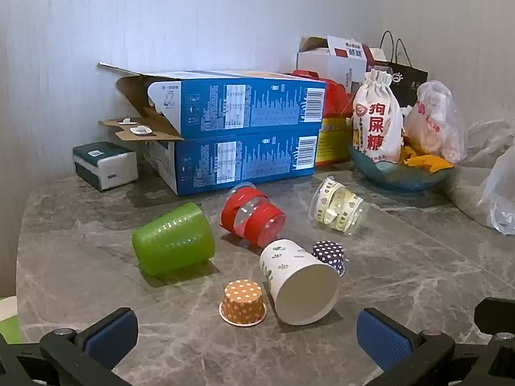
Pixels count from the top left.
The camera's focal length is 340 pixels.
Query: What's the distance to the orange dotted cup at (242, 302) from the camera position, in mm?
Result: The camera sees the orange dotted cup at (242, 302) at a depth of 325 millimetres.
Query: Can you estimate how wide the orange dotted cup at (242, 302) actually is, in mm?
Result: For the orange dotted cup at (242, 302), the width is 43 millimetres.
